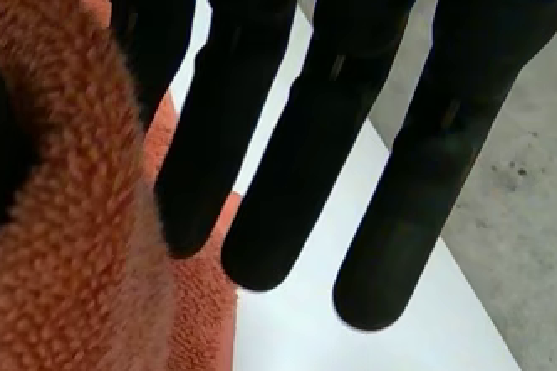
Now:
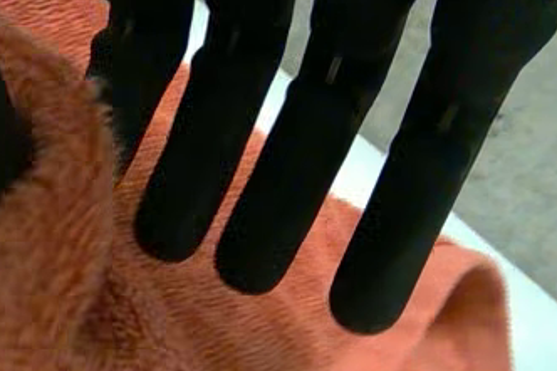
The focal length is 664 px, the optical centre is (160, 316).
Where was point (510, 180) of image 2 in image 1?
[514, 237]
